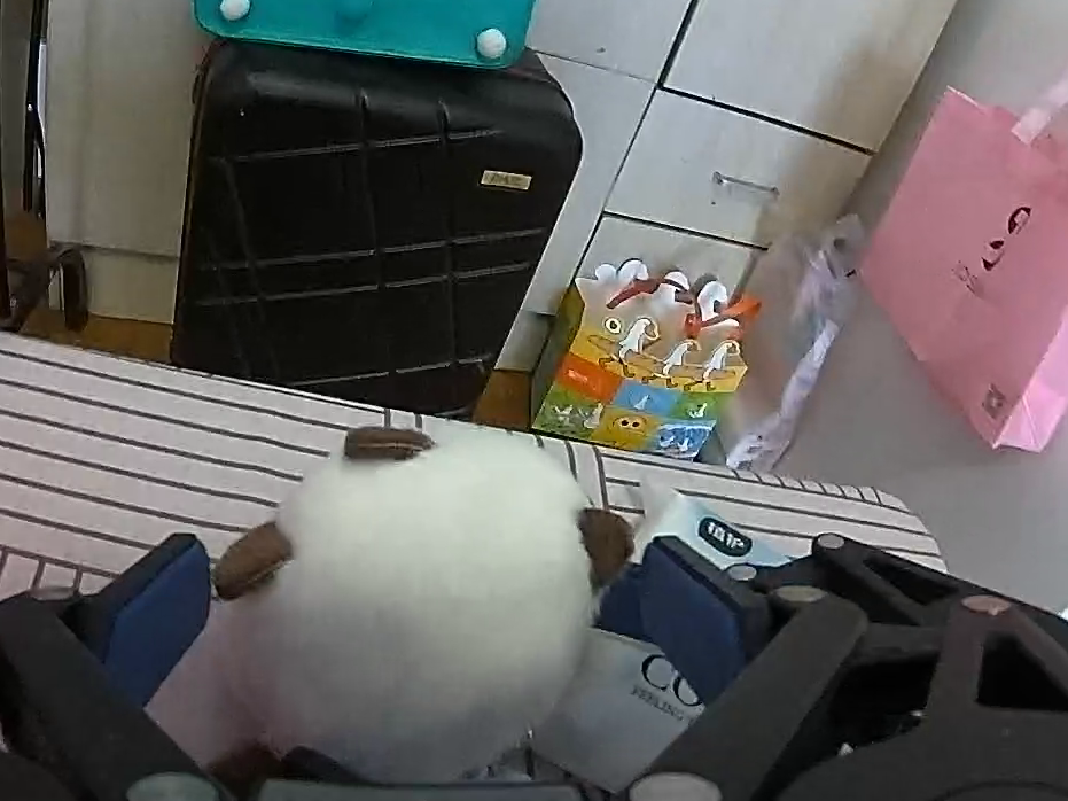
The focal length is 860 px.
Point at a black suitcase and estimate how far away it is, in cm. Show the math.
Pixel: (371, 209)
Edge pixels: (188, 205), (547, 239)
Size in the image = √((547 − 188)² + (239 − 205)²) = 361 px
Physical size ≈ 34.1 cm
Depth = focal length × physical size / size in the image = 860 × 34.1 / 361 = 81.2 cm
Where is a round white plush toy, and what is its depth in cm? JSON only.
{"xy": [403, 623], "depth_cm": 14.6}
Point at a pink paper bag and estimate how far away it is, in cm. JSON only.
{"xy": [1002, 245], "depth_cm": 69.0}
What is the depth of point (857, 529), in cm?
28.2
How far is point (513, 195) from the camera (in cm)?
77.7
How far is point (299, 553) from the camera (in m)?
0.155
